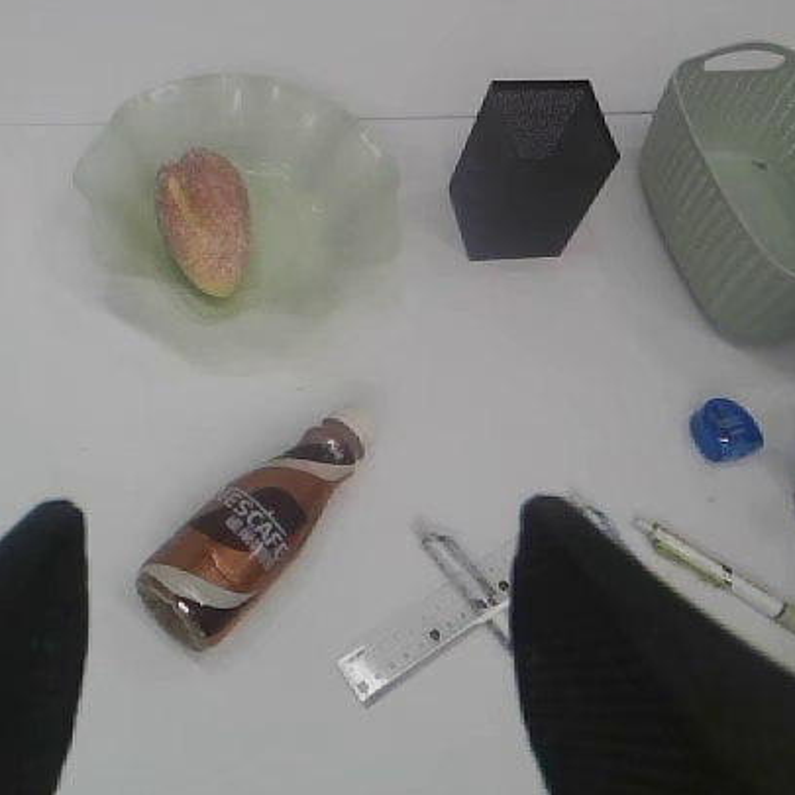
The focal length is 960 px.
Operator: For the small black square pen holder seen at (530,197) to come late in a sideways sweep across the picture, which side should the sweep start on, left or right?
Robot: Left.
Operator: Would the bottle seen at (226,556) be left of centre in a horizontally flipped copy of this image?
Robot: No.
